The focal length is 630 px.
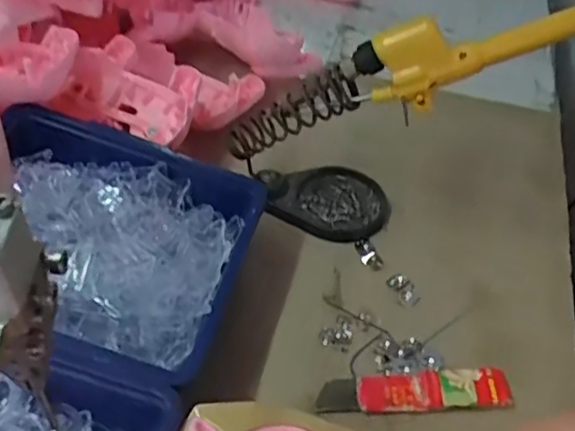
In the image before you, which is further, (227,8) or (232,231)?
(227,8)

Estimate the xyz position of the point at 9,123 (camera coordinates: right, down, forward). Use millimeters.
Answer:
(-166, -55, 374)

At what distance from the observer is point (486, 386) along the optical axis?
0.344 metres

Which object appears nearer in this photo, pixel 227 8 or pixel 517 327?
pixel 517 327

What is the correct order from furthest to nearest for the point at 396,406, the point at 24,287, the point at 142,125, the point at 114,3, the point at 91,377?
the point at 114,3 → the point at 142,125 → the point at 396,406 → the point at 91,377 → the point at 24,287

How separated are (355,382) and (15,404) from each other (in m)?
0.174

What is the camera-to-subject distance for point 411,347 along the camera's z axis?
365 mm

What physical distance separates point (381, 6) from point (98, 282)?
0.453 meters

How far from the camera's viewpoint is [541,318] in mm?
388

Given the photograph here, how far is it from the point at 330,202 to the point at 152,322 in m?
0.169

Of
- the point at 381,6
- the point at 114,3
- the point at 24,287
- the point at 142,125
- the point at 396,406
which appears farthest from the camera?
the point at 381,6

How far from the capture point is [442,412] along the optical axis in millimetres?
338

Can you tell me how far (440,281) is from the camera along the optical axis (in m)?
0.403

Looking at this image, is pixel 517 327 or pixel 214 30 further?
pixel 214 30

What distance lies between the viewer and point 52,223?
13.32 inches

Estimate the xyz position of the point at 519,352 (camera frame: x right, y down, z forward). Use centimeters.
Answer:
(13.9, 8.2, 37.4)

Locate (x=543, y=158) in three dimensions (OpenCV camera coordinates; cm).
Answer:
(19.5, -4.4, 47.5)

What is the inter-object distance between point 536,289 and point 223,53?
0.992 ft

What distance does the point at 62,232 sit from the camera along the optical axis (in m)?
0.334

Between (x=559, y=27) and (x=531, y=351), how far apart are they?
186 mm

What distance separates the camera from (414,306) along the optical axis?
390 millimetres

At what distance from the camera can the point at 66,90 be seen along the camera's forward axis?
433 mm

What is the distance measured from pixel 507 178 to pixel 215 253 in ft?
0.833
